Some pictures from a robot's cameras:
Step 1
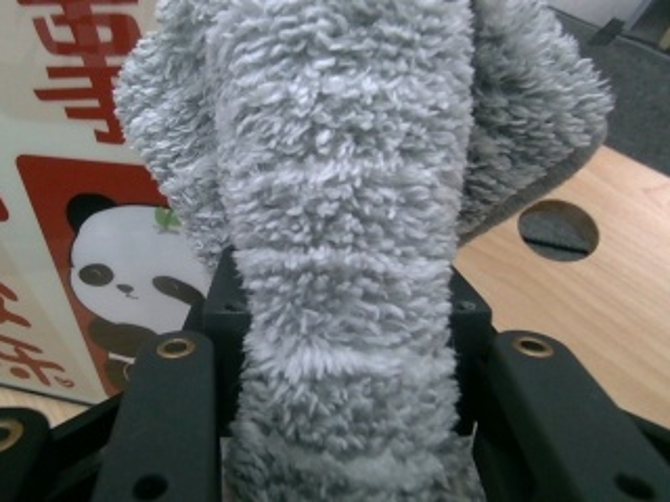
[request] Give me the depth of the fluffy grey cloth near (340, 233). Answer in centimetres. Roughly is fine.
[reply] About 7 centimetres.
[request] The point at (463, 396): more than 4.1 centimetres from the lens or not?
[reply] Yes.
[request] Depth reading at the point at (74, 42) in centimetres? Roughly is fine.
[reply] About 11 centimetres.
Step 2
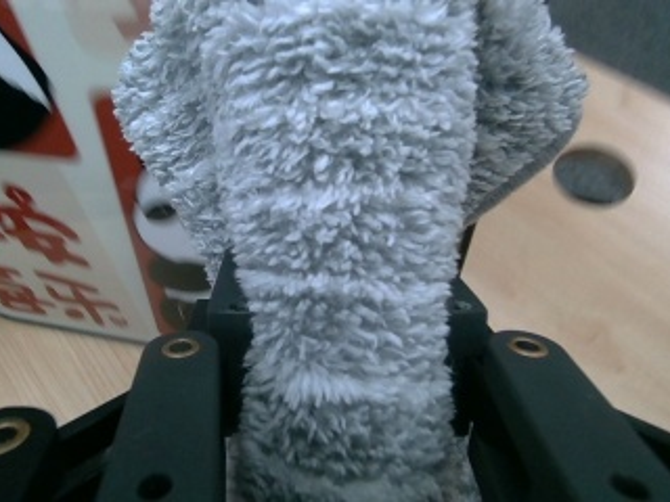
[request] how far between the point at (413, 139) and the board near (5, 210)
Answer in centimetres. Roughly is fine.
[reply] About 22 centimetres.
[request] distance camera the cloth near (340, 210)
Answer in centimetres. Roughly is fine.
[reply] About 7 centimetres.
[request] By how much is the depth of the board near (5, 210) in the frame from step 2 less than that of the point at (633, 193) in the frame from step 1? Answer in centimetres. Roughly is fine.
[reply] 12 centimetres.
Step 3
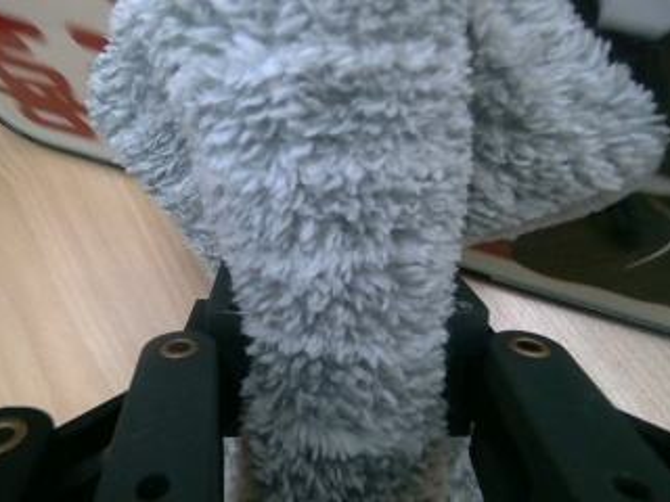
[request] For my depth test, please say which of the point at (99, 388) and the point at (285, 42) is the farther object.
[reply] The point at (99, 388).
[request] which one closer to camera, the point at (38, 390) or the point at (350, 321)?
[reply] The point at (350, 321).
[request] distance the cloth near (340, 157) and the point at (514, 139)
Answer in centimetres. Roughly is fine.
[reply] About 3 centimetres.
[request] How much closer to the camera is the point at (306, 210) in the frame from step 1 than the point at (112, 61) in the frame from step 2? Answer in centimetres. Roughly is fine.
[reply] 7 centimetres.
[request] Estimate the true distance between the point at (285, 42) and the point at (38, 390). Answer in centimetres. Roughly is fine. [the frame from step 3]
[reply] About 17 centimetres.
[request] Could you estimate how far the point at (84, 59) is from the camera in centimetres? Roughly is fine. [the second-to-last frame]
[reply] About 14 centimetres.
